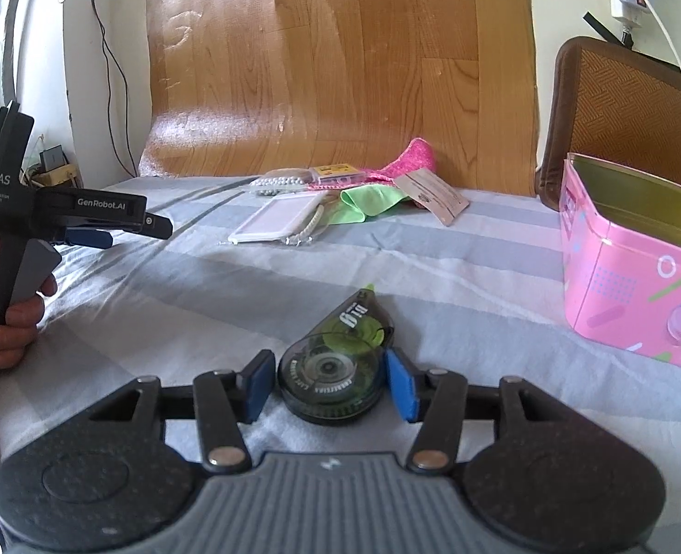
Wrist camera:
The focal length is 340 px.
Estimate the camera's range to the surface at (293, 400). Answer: I'd estimate 4.9 inches.
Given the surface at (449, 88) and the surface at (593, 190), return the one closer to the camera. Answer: Should be the surface at (593, 190).
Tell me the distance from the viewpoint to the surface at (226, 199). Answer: It's 16.5 inches away.
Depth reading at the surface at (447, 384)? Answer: Close to 3.4 inches.
